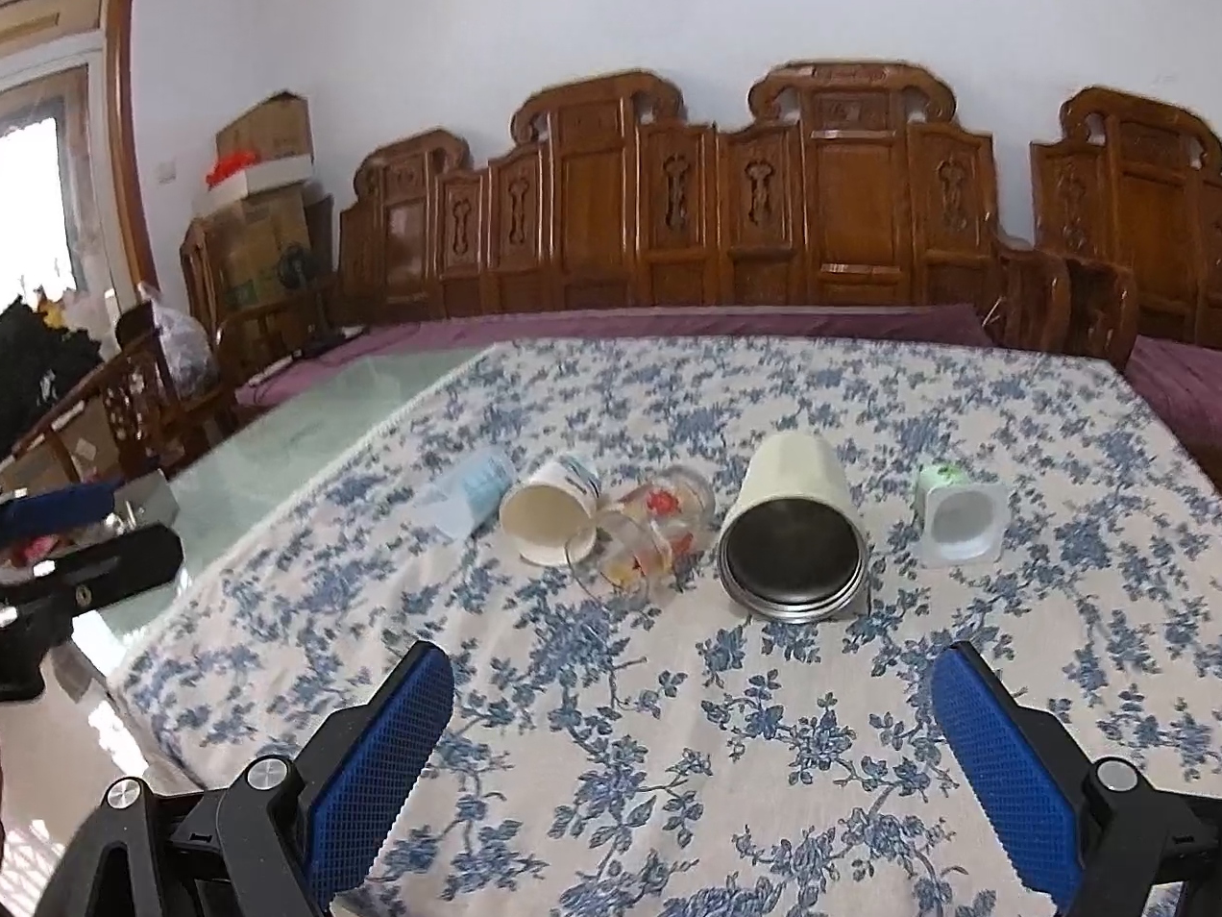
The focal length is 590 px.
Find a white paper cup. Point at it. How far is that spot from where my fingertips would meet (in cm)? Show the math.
Where the fingertips would meet: pixel (697, 647), depth ≈ 12.9 cm
White paper cup: pixel (549, 515), depth ≈ 42.1 cm
Ahead = object depth − fingertip depth = 42.1 − 12.9 = 29.2 cm
Right of the fingertips ≈ -10.5 cm
Down from the fingertips ≈ -1.4 cm
Straight-line distance = √(ahead² + right² + down²) = √(29.2² + (-10.5)² + (-1.4)²) = 31.1 cm
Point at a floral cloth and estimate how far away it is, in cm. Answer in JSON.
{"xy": [697, 819], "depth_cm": 25.4}
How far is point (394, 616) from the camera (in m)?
0.391
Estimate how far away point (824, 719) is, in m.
0.299
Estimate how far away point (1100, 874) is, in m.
0.046
